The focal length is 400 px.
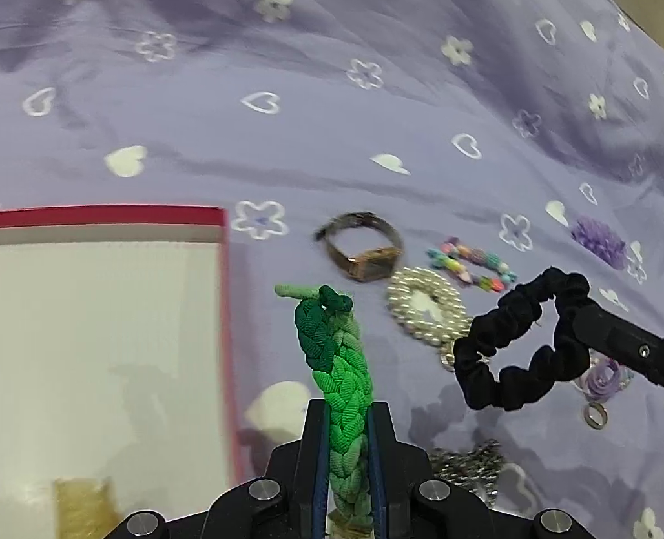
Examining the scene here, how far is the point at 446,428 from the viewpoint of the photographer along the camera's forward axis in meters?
0.214

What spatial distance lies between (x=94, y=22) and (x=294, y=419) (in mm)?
449

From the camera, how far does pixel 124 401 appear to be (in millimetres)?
179

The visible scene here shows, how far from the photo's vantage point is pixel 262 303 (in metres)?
0.248

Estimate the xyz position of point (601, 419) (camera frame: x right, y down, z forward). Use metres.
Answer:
(0.211, 0.112, 0.244)

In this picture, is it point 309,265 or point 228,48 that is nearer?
point 309,265

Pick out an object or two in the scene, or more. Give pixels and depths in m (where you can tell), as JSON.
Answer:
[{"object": "bedspread", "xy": [339, 101], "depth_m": 0.411}, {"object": "black scrunchie", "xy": [520, 339]}, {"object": "green braid", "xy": [336, 365], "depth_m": 0.125}]

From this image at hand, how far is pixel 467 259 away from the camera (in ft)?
1.060

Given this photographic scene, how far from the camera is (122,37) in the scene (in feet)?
1.111

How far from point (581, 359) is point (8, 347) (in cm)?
31.4

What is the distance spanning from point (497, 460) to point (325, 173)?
0.263m

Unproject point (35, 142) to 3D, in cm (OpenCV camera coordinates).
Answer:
(-27.6, -12.7, 28.4)

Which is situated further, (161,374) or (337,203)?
(337,203)

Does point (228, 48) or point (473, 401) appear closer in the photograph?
point (473, 401)

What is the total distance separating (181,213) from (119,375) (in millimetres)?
117

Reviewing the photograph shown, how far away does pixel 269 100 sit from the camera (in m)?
0.380

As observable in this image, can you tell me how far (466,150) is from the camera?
449 millimetres

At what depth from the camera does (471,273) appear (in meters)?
0.314
